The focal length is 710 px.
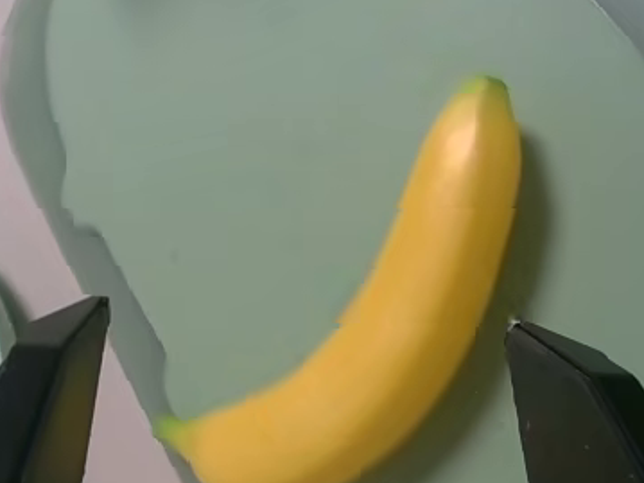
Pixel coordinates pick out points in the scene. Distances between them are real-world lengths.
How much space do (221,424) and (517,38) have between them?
136mm

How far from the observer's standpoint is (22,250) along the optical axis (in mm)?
300

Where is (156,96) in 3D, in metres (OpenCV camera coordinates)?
(-0.064, -0.056, 0.274)

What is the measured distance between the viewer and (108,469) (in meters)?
0.256

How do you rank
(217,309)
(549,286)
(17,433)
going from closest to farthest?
(17,433)
(549,286)
(217,309)

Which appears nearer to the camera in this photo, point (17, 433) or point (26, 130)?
point (17, 433)

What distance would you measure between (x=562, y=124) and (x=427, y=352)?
71 millimetres

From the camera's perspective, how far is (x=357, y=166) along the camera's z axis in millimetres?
226

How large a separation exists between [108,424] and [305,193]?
11.6 centimetres

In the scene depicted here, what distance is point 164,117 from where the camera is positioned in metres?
0.270

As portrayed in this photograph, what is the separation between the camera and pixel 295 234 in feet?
0.763

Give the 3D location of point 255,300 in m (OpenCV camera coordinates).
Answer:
(-0.022, 0.020, 0.236)

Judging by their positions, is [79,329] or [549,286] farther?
[549,286]

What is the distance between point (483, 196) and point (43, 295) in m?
0.197

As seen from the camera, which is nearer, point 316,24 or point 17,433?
point 17,433

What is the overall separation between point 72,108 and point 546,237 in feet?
0.667

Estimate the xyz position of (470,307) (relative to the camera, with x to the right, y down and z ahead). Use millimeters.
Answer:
(35, 16, 175)

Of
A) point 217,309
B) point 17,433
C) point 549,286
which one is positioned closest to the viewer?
point 17,433

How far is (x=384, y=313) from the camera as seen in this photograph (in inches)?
7.03

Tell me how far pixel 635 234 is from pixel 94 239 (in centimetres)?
19.3

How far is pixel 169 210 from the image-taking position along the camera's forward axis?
0.857ft

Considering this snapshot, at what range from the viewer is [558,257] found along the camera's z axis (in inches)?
7.41

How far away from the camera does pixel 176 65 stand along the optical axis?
271 millimetres
